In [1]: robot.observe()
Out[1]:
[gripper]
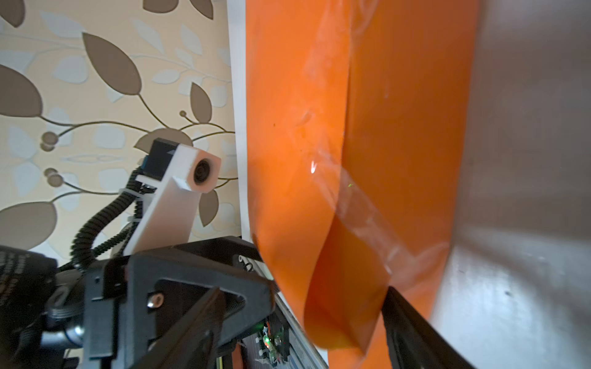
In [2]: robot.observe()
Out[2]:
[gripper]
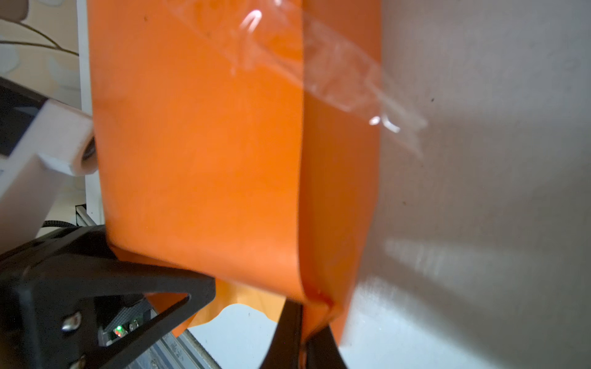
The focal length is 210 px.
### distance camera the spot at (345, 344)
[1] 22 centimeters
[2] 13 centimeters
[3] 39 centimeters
[2]

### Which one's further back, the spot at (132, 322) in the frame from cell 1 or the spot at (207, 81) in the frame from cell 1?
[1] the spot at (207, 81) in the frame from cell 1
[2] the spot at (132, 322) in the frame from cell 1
[1]

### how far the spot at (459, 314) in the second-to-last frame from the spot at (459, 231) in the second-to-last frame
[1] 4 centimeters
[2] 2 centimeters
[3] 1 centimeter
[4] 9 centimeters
[1]

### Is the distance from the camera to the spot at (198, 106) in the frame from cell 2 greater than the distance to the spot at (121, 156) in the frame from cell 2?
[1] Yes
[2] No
[2]

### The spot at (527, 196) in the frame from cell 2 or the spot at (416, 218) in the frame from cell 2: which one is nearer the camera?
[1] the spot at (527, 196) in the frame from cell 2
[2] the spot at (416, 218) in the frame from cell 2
[1]

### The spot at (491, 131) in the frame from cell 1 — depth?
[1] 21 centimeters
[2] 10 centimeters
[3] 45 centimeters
[2]

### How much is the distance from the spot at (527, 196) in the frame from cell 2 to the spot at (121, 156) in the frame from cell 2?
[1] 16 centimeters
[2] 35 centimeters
[1]

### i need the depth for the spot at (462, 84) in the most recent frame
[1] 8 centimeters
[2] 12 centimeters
[1]

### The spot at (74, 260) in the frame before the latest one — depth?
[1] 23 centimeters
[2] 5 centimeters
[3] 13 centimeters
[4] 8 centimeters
[3]

